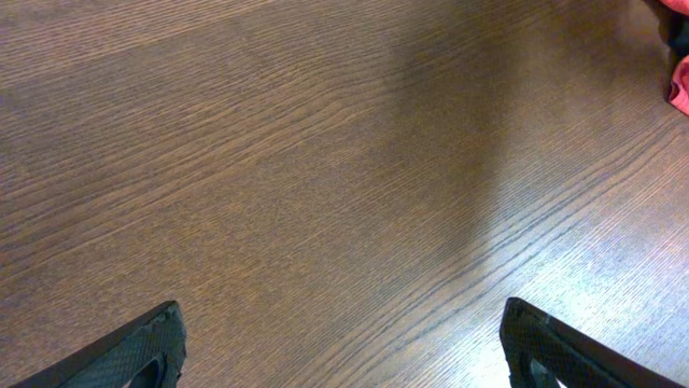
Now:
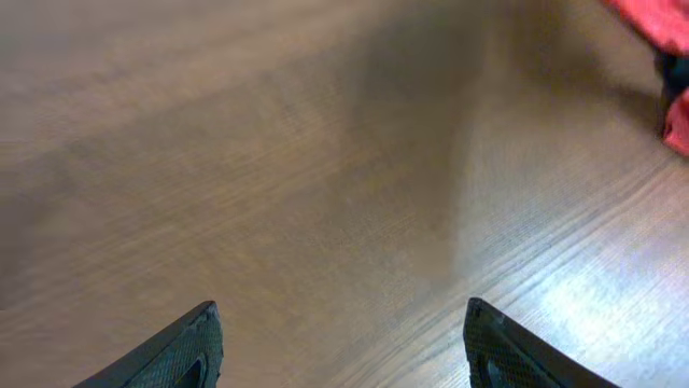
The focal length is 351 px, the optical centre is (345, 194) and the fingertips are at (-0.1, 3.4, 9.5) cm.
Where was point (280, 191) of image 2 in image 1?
[251, 151]
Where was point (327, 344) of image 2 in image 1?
[306, 321]
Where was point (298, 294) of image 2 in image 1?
[273, 267]
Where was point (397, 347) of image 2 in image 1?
[383, 325]
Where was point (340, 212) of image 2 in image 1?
[321, 176]
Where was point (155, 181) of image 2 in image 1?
[103, 138]
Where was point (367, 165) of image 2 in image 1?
[351, 124]
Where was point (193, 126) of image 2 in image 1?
[147, 76]
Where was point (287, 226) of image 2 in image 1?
[260, 192]
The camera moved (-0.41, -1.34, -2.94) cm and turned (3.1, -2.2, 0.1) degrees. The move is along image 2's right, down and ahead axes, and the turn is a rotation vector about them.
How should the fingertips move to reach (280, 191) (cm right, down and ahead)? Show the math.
Same point in image 1: (251, 151)
Lens distortion: small
With the camera's turn undone = (251, 151) rotated by (-3.1, 2.2, -0.1) degrees = (266, 171)
Disparity in y = 171 - 191 = -20 px
Pixels from centre = 171 - 194 = -23 px
Depth = (focal length * move down - pixels from centre * move ahead) / disparity = (351 * (-1.34) - (-23) * (-2.94)) / (-20) = (-470.34 - 67.62) / (-20) = -537.96 / (-20) = 26.9 cm
Right of the camera = (x - centre x) * depth / focal length = (280 - 345) * 26.9 / 351 = -5.0 cm
Down from the camera = (y - centre y) * depth / focal length = (191 - 194) * 26.9 / 351 = -0.2 cm
From the fingertips = (right, down, depth) - fingertips = (-5.0, -0.2, 26.9) - (-0.1, 3.4, 9.5) = (-4.9, -3.6, 17.4) cm
Between the fingers? no
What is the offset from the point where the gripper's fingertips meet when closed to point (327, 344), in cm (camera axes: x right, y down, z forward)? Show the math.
Same point in image 1: (306, 321)
Lens distortion: small
With the camera's turn undone = (306, 321) rotated by (-3.1, 2.2, -0.1) degrees = (319, 342)
Disparity in x = 319 - 327 = -8 px, too small to triangulate
Estimated depth: about 24.9 cm
Right of the camera = (x - centre x) * depth / focal length = (327 - 345) * 24.9 / 351 = -1.3 cm
Down from the camera = (y - centre y) * depth / focal length = (344 - 194) * 24.9 / 351 = 10.6 cm
From the fingertips = (right, down, depth) - fingertips = (-1.3, 10.6, 24.9) - (-0.1, 3.4, 9.5) = (-1.2, 7.2, 15.4) cm
Between the fingers? no
